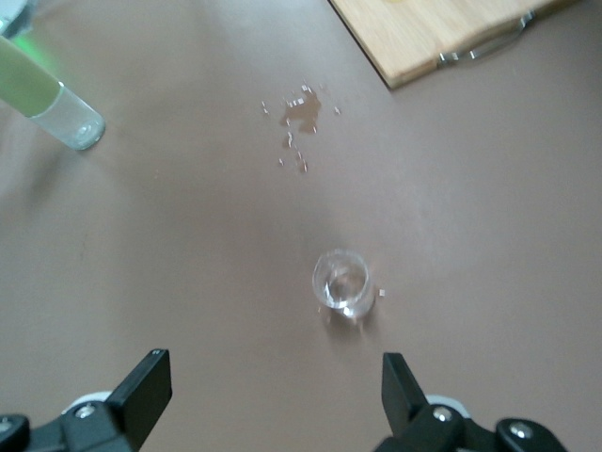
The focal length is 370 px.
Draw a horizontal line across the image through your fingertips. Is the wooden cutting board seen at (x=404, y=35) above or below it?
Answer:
Above.
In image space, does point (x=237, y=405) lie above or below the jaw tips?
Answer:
Below.
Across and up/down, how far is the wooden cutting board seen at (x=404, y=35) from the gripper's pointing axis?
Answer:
5.5 in right; 10.4 in up.
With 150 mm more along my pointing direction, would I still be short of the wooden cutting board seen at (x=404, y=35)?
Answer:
Yes.
